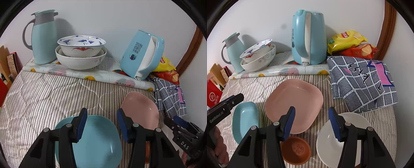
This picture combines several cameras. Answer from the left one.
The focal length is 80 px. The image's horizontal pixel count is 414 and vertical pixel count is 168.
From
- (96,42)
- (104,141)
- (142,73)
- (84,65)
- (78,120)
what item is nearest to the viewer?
(78,120)

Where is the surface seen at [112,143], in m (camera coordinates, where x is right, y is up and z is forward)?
(0.024, -0.124, 0.152)

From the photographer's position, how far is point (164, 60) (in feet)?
1.044

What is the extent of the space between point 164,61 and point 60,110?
0.512 m

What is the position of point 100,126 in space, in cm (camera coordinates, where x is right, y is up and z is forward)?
(-0.5, -8.3, 16.8)

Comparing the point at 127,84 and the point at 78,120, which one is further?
the point at 127,84

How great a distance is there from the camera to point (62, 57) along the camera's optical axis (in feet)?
0.658

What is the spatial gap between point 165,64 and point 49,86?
53.3 centimetres

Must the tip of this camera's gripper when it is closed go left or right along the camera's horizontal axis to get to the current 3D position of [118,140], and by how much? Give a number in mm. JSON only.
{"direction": "right", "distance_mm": 36}

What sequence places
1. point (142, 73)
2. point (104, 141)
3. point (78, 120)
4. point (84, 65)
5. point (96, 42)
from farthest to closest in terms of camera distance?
point (96, 42) > point (142, 73) > point (84, 65) > point (104, 141) > point (78, 120)

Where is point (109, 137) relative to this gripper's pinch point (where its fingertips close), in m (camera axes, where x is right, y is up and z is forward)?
(0.016, -0.075, 0.028)

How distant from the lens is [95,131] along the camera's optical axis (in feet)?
0.551

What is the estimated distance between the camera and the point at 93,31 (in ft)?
0.961

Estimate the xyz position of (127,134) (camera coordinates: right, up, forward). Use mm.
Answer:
(25, -44, 67)

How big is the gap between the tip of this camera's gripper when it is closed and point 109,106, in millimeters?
103

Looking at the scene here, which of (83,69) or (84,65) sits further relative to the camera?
(83,69)

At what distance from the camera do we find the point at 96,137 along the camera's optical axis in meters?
0.163

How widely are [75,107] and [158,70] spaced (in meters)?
0.407

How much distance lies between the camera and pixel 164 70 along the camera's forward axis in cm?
31.5

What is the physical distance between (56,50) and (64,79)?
10.8 centimetres

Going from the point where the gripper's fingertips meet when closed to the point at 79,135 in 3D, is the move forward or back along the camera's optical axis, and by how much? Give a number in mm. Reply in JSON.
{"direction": "back", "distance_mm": 62}

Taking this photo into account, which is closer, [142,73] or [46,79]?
[46,79]

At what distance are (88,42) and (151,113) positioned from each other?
1.279 feet

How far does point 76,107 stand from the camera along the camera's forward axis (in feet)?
0.682

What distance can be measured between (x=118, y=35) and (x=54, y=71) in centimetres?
32.0

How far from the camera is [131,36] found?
309 mm

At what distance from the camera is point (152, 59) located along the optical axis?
18.8cm
